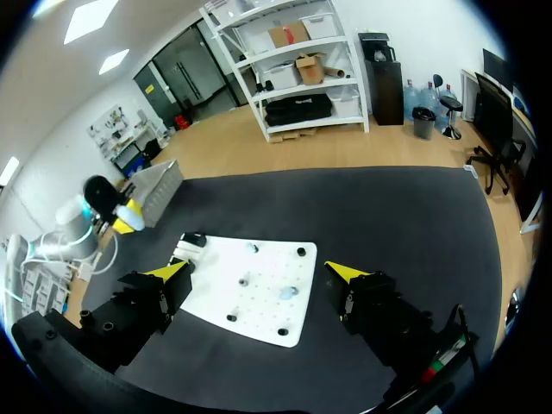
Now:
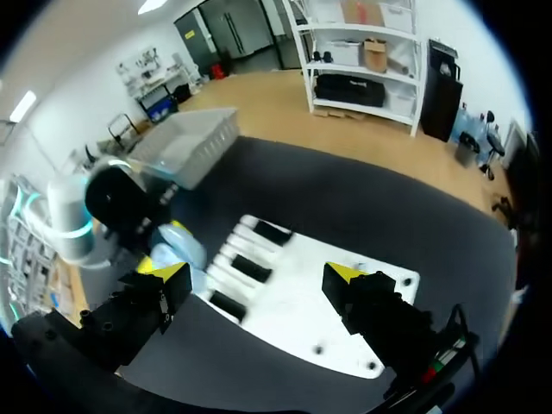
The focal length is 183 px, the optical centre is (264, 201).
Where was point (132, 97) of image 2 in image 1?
[107, 159]
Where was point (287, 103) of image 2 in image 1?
[246, 138]
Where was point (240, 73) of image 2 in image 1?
[202, 119]
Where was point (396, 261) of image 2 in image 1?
[291, 237]
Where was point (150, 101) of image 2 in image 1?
[124, 161]
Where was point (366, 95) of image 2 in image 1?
[313, 109]
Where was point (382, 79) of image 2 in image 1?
[323, 89]
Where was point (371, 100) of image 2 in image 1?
[318, 113]
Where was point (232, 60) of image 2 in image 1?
[193, 108]
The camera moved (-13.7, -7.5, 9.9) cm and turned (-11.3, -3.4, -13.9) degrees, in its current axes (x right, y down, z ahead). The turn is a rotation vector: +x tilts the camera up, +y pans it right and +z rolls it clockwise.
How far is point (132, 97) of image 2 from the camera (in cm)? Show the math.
In image 1: (107, 159)
Lens distortion: too large to triangulate
Estimated depth ≈ 276.0 cm
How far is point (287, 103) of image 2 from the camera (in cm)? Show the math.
In image 1: (246, 138)
Lens distortion: too large to triangulate
Estimated depth ≈ 205.2 cm
